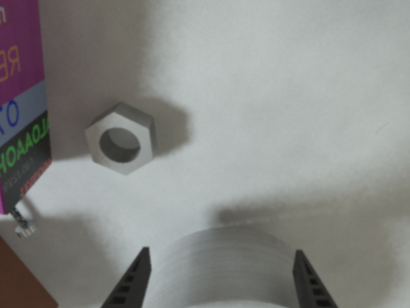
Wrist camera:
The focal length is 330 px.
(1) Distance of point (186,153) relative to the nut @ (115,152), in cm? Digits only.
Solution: 3.2
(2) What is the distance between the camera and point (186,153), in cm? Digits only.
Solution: 15.7
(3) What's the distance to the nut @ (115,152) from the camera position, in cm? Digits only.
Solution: 15.1
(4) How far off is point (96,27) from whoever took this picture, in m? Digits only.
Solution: 0.133
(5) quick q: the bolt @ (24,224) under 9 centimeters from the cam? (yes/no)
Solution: no
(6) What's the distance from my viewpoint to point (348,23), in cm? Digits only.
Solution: 12.8
